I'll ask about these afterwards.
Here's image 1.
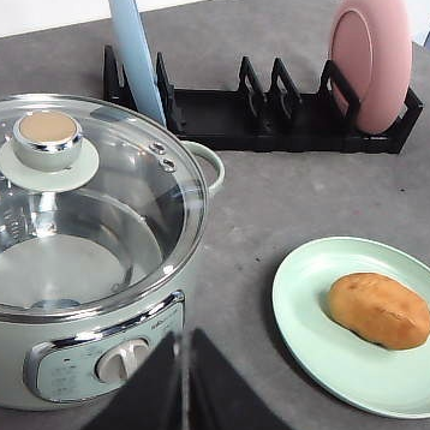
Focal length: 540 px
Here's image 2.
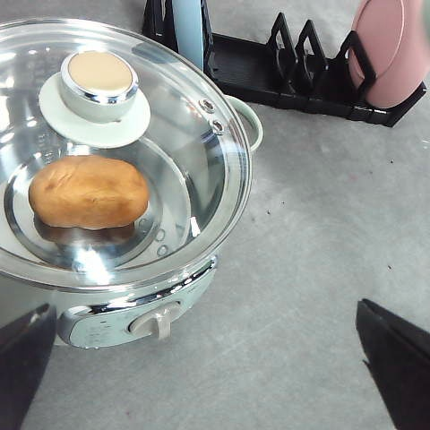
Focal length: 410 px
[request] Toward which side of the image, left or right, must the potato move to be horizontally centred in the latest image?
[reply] Right.
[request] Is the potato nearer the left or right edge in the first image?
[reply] Right.
